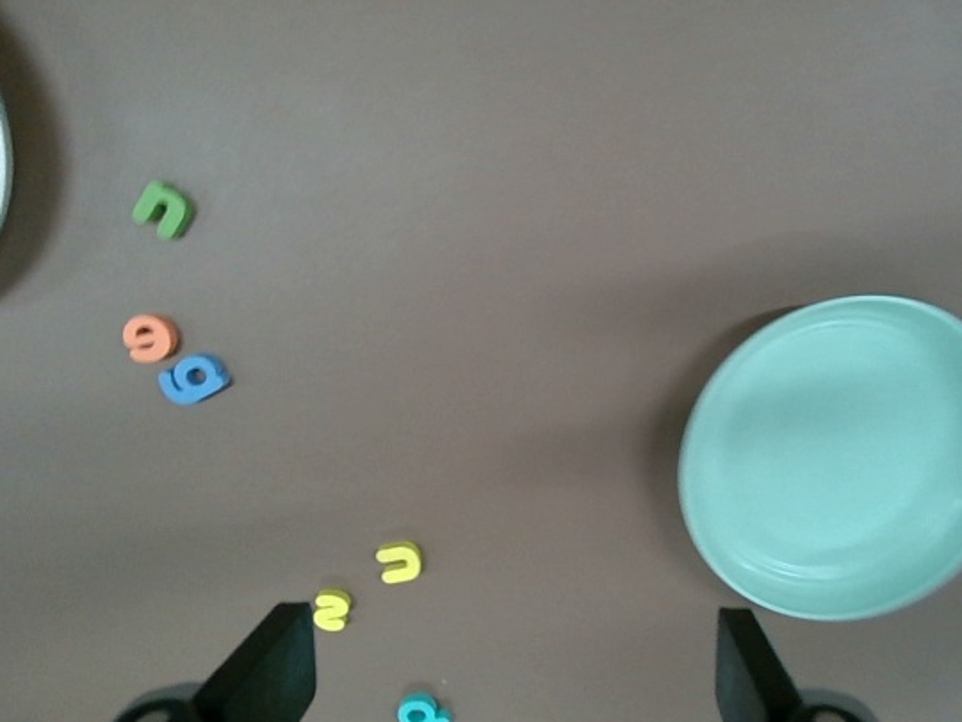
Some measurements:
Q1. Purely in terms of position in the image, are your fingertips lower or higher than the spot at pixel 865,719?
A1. Higher

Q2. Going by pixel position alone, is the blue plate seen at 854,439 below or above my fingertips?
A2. Above

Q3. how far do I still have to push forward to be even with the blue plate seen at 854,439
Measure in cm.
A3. 24.8 cm

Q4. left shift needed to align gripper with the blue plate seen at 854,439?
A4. Nope

